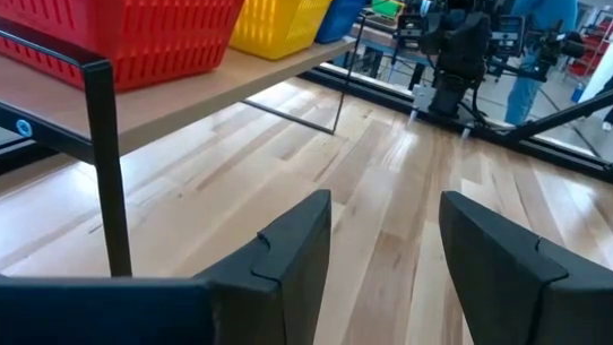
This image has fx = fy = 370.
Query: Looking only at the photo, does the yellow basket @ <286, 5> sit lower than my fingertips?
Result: No
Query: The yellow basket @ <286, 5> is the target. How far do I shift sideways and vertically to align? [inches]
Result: Left by 2.6 in, then up by 2.4 in
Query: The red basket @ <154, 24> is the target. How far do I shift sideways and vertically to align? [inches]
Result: Left by 4.3 in, then up by 2.0 in
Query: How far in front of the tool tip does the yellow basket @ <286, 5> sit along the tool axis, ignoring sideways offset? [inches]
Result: ~7.8 in
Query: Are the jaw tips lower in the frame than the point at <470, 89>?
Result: Yes
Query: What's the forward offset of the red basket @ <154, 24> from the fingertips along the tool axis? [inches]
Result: ~3.5 in
